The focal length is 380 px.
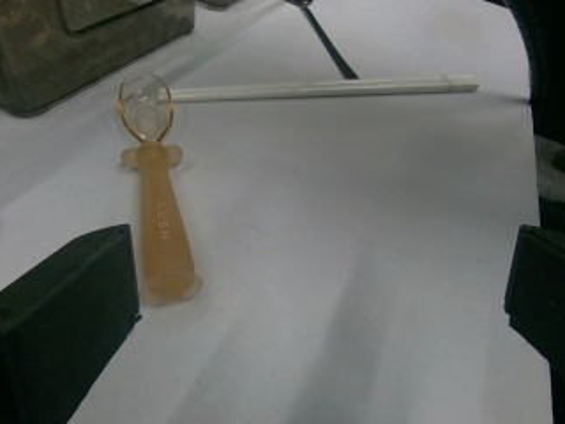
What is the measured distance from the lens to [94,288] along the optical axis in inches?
2.83

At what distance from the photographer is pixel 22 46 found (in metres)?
0.17

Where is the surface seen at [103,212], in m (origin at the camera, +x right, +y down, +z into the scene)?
(-0.077, 0.000, 0.165)

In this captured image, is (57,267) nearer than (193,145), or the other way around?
(57,267)

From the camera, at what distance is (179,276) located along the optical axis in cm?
13.6

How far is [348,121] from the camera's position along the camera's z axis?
0.804 feet

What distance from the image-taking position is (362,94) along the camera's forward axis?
0.27 meters

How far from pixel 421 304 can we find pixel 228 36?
23.8 centimetres

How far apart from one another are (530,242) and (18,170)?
195 millimetres

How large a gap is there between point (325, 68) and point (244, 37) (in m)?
0.07

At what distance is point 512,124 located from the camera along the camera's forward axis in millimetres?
282

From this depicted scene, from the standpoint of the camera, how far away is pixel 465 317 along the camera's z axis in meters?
0.16

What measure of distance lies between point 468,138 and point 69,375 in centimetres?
26.5

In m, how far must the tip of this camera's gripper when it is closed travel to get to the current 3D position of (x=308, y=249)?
0.06

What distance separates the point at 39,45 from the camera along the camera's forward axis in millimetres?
180

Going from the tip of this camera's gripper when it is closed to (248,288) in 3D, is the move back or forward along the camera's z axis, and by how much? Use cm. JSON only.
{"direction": "forward", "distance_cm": 4.1}

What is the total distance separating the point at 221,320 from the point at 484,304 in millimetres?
116

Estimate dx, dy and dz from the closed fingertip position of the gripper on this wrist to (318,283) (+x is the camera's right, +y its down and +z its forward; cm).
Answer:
(0.5, 2.3, 4.8)

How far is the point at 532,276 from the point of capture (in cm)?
7.2

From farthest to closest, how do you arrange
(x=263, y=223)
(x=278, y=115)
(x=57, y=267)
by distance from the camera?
(x=278, y=115)
(x=263, y=223)
(x=57, y=267)

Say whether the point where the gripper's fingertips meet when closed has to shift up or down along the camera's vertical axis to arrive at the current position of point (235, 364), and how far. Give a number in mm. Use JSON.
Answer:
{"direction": "down", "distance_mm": 46}

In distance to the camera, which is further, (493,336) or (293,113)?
(293,113)

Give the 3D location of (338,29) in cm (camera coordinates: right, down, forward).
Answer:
(4.9, -16.2, 33.7)

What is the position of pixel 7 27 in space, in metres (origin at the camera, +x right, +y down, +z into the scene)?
(-0.118, -0.079, 0.165)

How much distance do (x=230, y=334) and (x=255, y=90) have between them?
0.531 feet

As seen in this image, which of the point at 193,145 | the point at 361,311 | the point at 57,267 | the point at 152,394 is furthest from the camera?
the point at 193,145

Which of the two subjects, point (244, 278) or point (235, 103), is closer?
point (244, 278)
